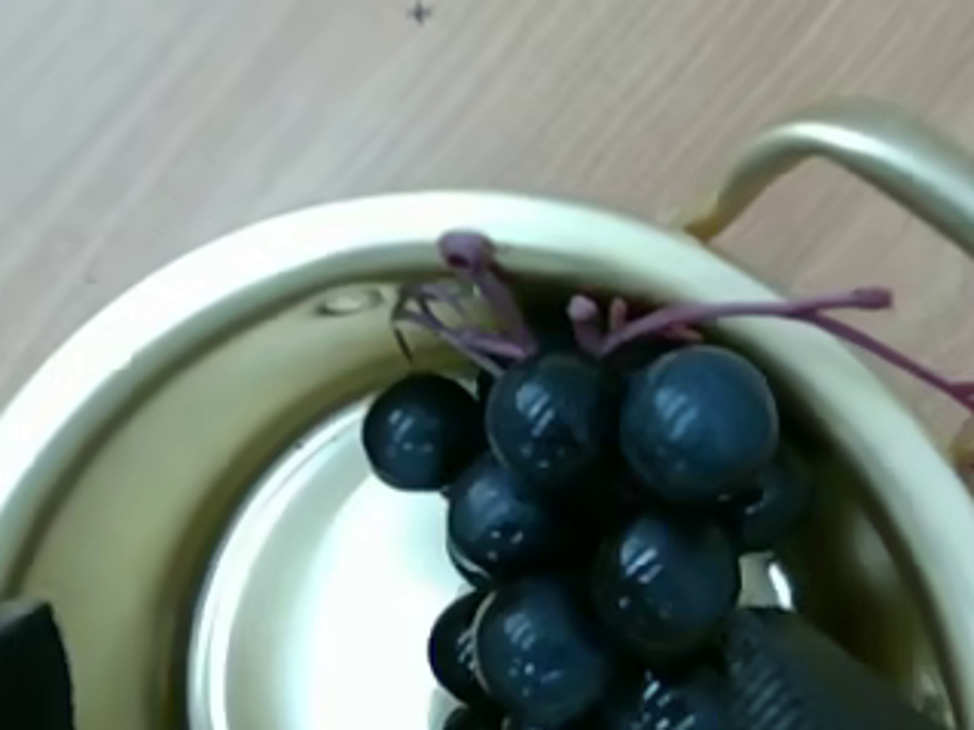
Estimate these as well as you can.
Input: What gripper opening do I need for one of the grapes, in m? Leave out the unit.
Output: 0.017
Input: depth from camera for the grapes
(Unit: m) Leave out the unit.
Output: 0.158
